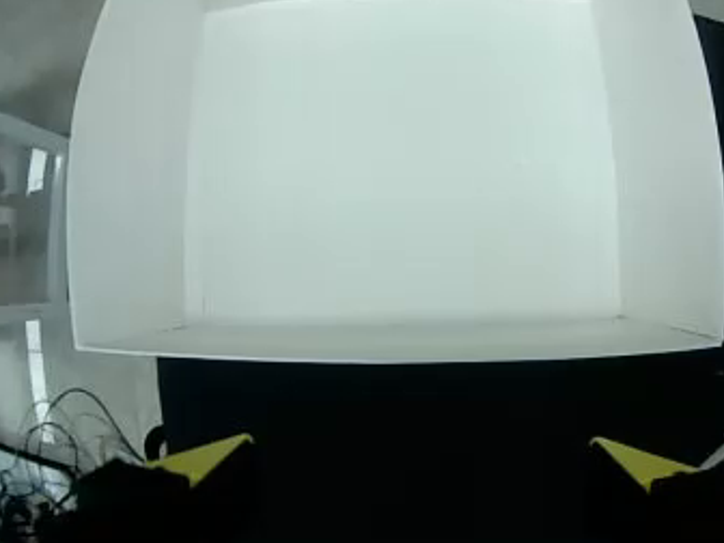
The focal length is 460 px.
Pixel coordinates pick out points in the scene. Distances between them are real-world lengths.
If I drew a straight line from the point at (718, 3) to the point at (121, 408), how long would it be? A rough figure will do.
2414 millimeters.

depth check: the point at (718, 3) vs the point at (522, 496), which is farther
The point at (718, 3).

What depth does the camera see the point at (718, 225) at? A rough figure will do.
192 millimeters.

